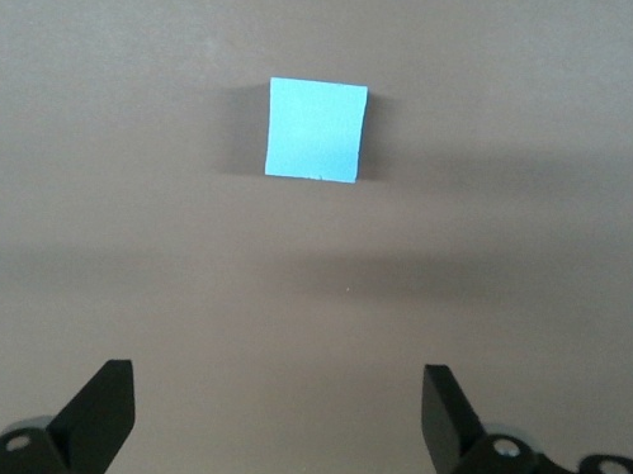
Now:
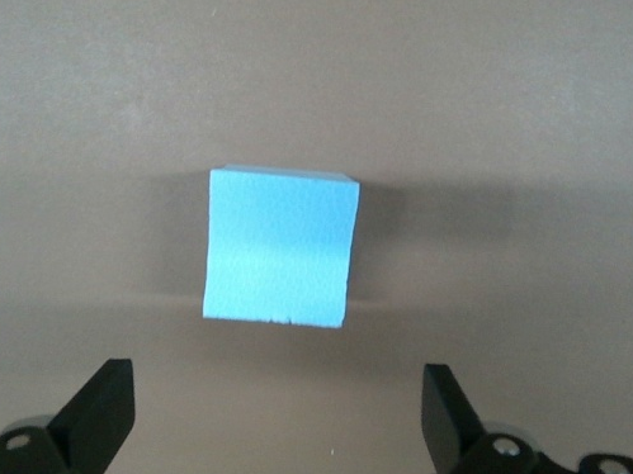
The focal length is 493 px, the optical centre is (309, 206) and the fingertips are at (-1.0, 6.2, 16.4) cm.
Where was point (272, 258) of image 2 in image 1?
[310, 137]
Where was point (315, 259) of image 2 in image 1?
[338, 137]
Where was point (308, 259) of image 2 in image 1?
[333, 137]
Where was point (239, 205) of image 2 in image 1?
[289, 101]
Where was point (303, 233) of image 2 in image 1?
[330, 120]
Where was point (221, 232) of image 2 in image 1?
[277, 118]
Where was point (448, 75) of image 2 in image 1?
[435, 15]
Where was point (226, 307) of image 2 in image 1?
[280, 168]
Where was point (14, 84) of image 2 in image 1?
[128, 23]
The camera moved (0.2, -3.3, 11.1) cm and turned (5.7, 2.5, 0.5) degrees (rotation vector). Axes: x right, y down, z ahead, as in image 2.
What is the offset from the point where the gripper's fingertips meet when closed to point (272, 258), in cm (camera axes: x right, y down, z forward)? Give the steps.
Match in image 1: (310, 137)
Lens distortion: small
Corrected for the turn = (310, 137) rotated by (-5.7, -2.5, -0.5) degrees = (288, 187)
Disparity in y = 187 - 258 = -71 px
Pixels from centre = 187 - 206 = -19 px
Depth = (focal length * move down - pixels from centre * move ahead) / disparity = (493 * (-3.3) - (-19) * 11.1) / (-71) = (-1626.9 - (-210.9)) / (-71) = -1416 / (-71) = 19.9 cm
Right of the camera = (x - centre x) * depth / focal length = (272 - 309) * 19.9 / 493 = -1.5 cm
Down from the camera = (y - centre y) * depth / focal length = (258 - 206) * 19.9 / 493 = 2.1 cm
From the fingertips = (right, down, depth) - fingertips = (-1.5, 2.1, 19.9) - (-1.0, 6.2, 16.4) = (-0.5, -4.1, 3.5) cm
Is that point where the fingertips would close? no
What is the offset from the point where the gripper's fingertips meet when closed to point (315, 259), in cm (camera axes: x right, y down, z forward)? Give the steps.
Match in image 1: (338, 137)
Lens distortion: small
Corrected for the turn = (338, 137) rotated by (-5.7, -2.5, -0.5) degrees = (316, 186)
Disparity in y = 186 - 259 = -73 px
Pixels from centre = 186 - 206 = -20 px
Depth = (focal length * move down - pixels from centre * move ahead) / disparity = (493 * (-3.3) - (-20) * 11.1) / (-73) = (-1626.9 - (-222)) / (-73) = -1404.9 / (-73) = 19.2 cm
Right of the camera = (x - centre x) * depth / focal length = (315 - 309) * 19.2 / 493 = 0.2 cm
Down from the camera = (y - centre y) * depth / focal length = (259 - 206) * 19.2 / 493 = 2.1 cm
From the fingertips = (right, down, depth) - fingertips = (0.2, 2.1, 19.2) - (-1.0, 6.2, 16.4) = (1.2, -4.1, 2.8) cm
Is that point where the fingertips would close? no
